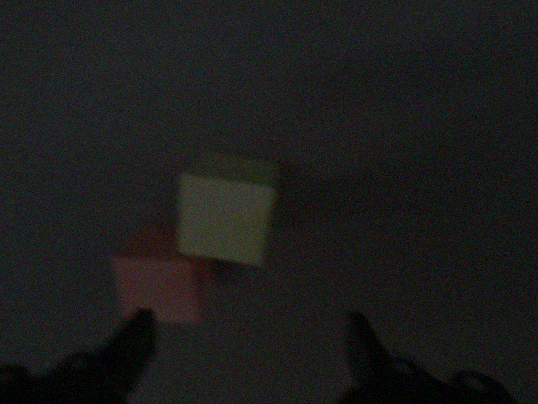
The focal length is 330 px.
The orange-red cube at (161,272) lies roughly 110 millimeters from the fingertips.
